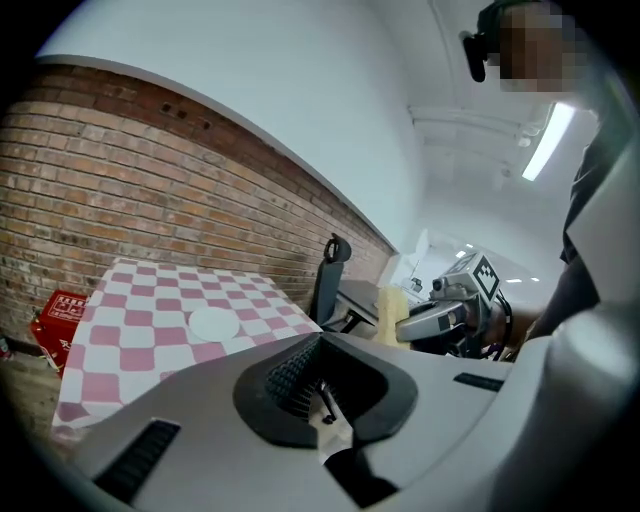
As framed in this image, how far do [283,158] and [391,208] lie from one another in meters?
1.341

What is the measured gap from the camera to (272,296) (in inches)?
28.82

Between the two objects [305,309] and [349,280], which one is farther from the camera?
[349,280]

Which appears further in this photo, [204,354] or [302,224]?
[302,224]

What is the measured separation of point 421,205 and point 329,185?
2.569 meters

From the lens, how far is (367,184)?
1091 millimetres

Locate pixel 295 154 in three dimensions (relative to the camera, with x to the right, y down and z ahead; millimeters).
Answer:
(-108, -489, 628)

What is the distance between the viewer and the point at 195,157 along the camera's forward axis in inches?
17.78

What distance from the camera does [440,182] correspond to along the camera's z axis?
2280 millimetres

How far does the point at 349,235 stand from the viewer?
4.765 feet

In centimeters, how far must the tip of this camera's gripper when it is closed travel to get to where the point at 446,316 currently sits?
17.2

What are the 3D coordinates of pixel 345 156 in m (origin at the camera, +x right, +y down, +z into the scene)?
(0.167, -0.626, 0.822)

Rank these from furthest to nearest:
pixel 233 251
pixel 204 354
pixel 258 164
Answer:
pixel 233 251, pixel 258 164, pixel 204 354

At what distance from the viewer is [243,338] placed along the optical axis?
1.336 ft

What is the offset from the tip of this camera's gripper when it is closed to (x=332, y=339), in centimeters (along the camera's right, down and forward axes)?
(0.2, 0.2, -1.4)

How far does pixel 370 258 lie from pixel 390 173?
114.3cm

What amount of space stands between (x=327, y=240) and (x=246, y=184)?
762 millimetres

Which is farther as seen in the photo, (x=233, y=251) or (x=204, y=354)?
(x=233, y=251)

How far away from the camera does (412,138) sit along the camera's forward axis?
4.419 ft

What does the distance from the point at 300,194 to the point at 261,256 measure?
0.451 metres

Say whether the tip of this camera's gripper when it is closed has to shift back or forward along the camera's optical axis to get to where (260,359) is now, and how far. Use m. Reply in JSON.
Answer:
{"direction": "back", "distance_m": 0.039}

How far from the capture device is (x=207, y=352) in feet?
0.986

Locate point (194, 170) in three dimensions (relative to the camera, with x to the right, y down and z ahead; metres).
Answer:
(-0.516, -0.366, 0.473)

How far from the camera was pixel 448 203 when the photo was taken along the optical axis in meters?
2.193

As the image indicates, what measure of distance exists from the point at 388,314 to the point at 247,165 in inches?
31.54

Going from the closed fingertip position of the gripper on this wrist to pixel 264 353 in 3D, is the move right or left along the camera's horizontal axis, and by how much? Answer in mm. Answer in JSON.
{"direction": "left", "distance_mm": 40}

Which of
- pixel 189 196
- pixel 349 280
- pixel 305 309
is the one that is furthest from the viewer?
pixel 349 280
